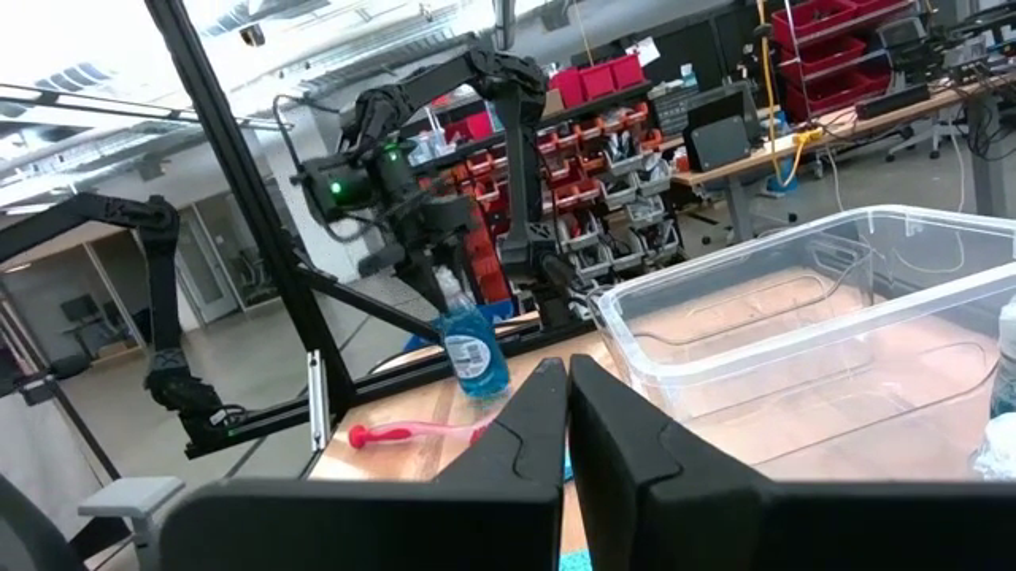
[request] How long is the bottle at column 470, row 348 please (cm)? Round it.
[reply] 18
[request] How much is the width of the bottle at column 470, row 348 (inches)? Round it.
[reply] 2
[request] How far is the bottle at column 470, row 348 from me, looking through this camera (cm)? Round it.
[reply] 64
